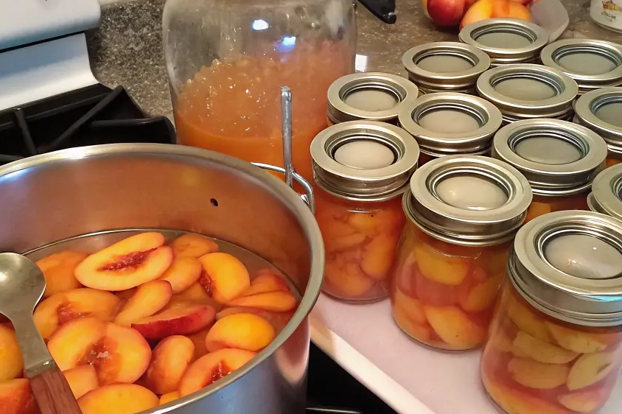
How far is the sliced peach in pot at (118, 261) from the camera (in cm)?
57.1
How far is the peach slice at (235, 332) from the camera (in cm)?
48.8
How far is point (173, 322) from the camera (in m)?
0.510
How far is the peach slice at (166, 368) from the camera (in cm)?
47.5
